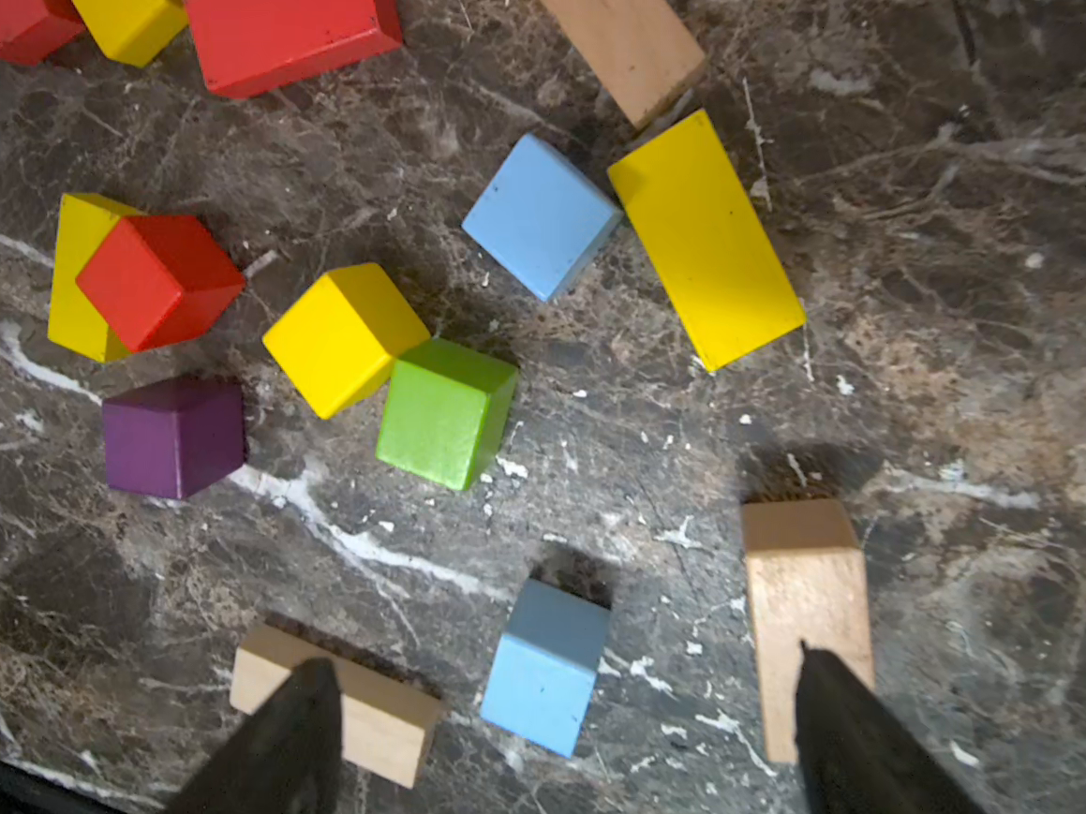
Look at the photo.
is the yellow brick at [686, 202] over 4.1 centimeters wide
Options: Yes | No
No
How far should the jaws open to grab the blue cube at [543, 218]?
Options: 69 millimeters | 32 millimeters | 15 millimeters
32 millimeters
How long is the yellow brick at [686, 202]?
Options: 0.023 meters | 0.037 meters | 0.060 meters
0.060 meters
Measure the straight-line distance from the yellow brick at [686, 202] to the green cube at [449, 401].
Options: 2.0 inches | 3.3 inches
3.3 inches
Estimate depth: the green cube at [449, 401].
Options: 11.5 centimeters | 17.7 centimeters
17.7 centimeters
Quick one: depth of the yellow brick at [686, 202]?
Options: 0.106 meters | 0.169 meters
0.169 meters
